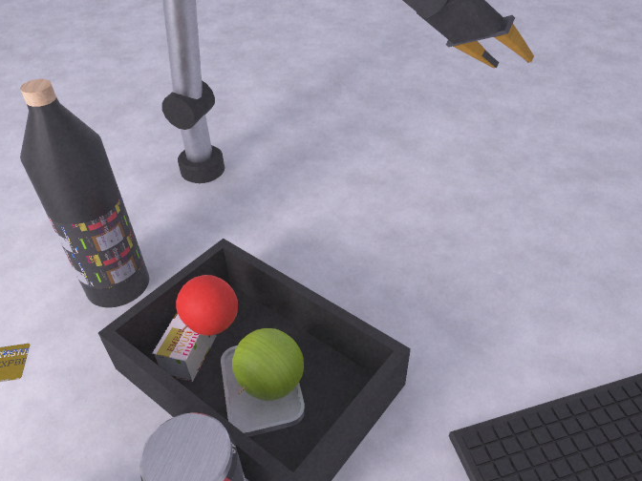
From the viewpoint of this photo, the bottle seen at 81,198 is 64.7 centimeters away.
The keyboard seen at 626,431 appears at a camera distance of 60.3 centimeters.
For the box seen at 181,350 versus point 327,203, the deeper object is point 327,203.
